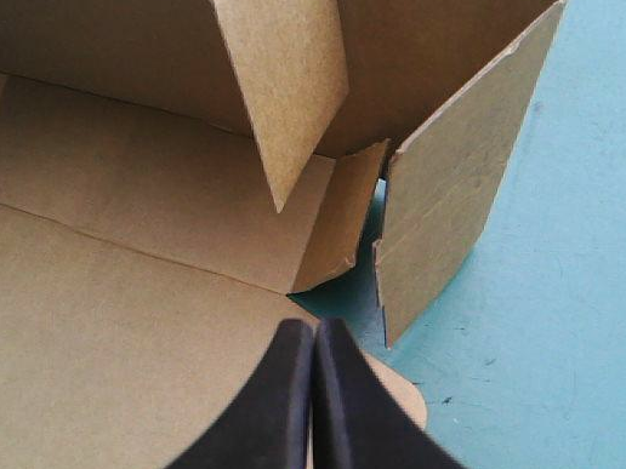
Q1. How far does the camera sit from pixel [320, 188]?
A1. I'd estimate 400 mm.

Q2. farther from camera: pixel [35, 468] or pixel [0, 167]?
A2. I'd go with pixel [0, 167].

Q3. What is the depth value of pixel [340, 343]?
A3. 107 mm, roughly.

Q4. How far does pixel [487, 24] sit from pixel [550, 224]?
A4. I get 172 mm.

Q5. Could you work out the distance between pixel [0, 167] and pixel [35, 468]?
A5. Around 204 mm, point to point.

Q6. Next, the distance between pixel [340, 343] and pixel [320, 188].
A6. Straight line: 297 mm.

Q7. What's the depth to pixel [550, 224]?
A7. 381 mm.

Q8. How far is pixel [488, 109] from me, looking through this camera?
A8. It's roughly 227 mm from the lens.

